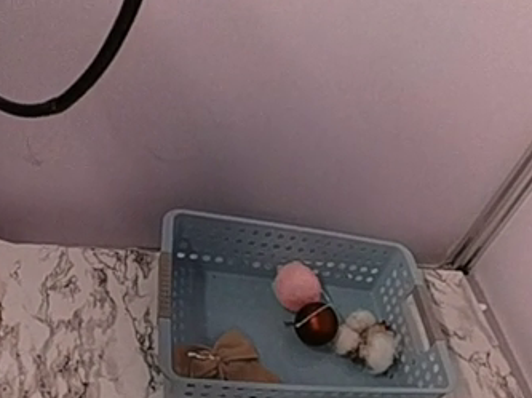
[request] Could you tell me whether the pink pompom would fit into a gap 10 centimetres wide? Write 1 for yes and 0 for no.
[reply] 1
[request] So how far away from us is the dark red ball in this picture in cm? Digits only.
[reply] 59.7
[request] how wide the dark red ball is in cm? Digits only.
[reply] 4.8
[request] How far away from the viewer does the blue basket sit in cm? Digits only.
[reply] 62.6
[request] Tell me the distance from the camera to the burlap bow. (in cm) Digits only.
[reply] 55.0
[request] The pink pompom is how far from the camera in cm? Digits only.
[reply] 61.7
